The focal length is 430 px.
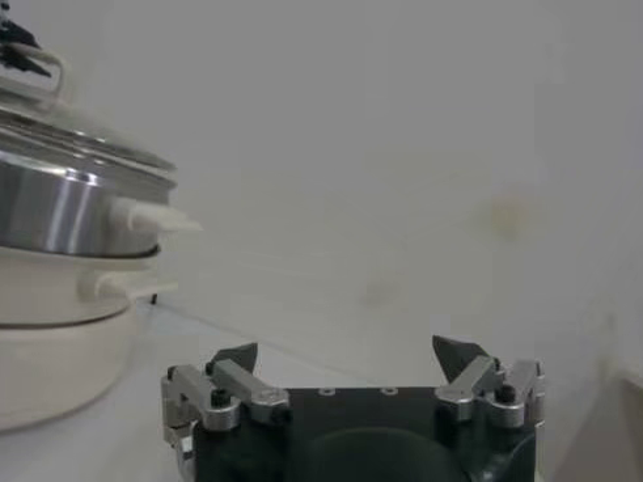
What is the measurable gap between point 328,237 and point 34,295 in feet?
1.487

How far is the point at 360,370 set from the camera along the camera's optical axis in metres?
0.701

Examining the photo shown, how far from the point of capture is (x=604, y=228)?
0.659m

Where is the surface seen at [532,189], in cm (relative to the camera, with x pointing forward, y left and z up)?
(67.0, -33.1, 8.1)

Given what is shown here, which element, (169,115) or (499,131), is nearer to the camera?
(499,131)

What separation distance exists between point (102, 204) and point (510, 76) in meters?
0.619

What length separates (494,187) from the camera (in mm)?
676

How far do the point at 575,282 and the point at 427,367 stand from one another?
26.8 cm

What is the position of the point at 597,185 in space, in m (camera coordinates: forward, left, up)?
(0.660, -0.429, 0.086)

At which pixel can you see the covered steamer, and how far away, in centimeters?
[18, 197], 29.1 centimeters

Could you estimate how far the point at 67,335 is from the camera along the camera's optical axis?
341 mm

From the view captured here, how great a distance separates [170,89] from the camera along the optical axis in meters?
0.762

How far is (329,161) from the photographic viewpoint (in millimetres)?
707

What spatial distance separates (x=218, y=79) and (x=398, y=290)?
47.2 centimetres

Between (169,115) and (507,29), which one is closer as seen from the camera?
(507,29)

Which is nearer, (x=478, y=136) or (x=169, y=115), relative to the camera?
(x=478, y=136)

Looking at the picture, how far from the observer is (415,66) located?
0.689 meters

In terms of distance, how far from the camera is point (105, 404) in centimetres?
41.0
